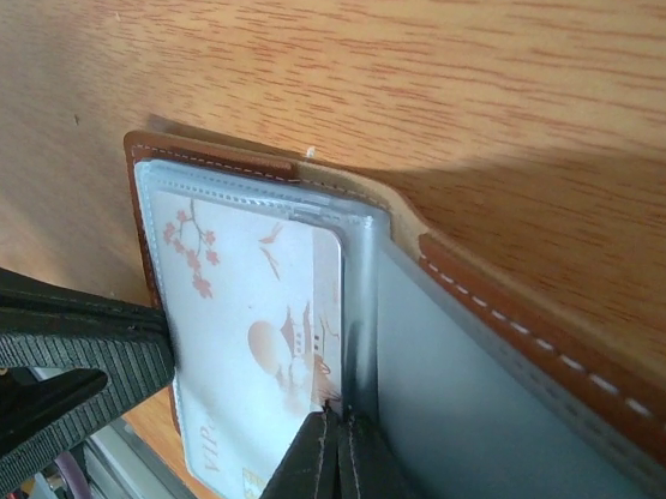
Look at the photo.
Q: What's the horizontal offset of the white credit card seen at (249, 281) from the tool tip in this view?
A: 1.8 centimetres left.
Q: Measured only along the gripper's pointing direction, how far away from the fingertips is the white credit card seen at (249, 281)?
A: 1.4 centimetres.
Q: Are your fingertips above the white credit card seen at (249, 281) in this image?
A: No.
